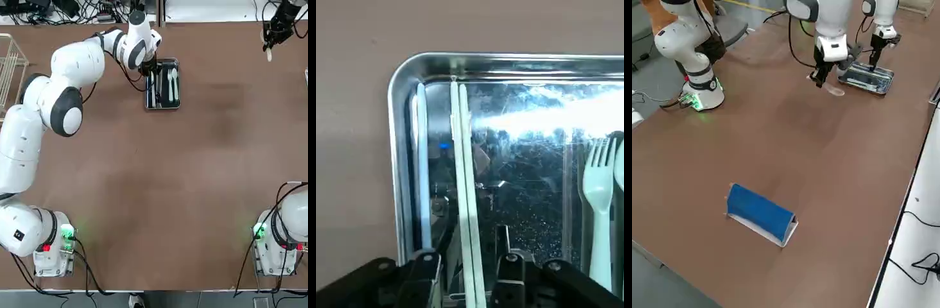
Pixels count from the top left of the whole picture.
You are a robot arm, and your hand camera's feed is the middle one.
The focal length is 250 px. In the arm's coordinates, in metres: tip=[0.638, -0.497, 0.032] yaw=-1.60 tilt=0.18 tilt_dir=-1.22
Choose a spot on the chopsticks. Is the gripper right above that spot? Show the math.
Chopsticks: pixel (464, 166)
Spot straight below the gripper: (475, 228)
Offset right in the picture ≈ -0.005 m
Offset up in the picture ≈ 0.043 m
Picture right, in the arm's axes = (cos(yaw), sin(yaw)) = (cos(-1.60), sin(-1.60)) = (-0.029, -1.000)
Picture up, in the arm's axes = (-sin(yaw), cos(yaw)) = (1.000, -0.029)
Move = offset right · picture right + offset up · picture up = -0.005 · (-0.029, -1.000) + 0.043 · (1.000, -0.029) = (0.043, 0.004) m
Goal = tip + move = (0.638, -0.497) + (0.043, 0.004) = (0.681, -0.493) m
Length of the move = √(0.043² + 0.004²) = 0.043 m
Lined up (within 0.02 m)? 0.043 ≥ 0.02, so no
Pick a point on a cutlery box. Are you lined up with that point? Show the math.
Cutlery box: pixel (534, 67)
Spot straight below the gripper: (475, 228)
Offset right in the picture ≈ 0.045 m
Offset up in the picture ≈ 0.113 m
Picture right, in the arm's axes = (cos(yaw), sin(yaw)) = (cos(-1.60), sin(-1.60)) = (-0.029, -1.000)
Picture up, in the arm's axes = (-sin(yaw), cos(yaw)) = (1.000, -0.029)
Move = offset right · picture right + offset up · picture up = 0.045 · (-0.029, -1.000) + 0.113 · (1.000, -0.029) = (0.112, -0.048) m
Goal = tip + move = (0.638, -0.497) + (0.112, -0.048) = (0.750, -0.545) m
Length of the move = √(0.112² + (-0.048)²) = 0.122 m
Lined up (within 0.02 m)? 0.122 ≥ 0.02, so no
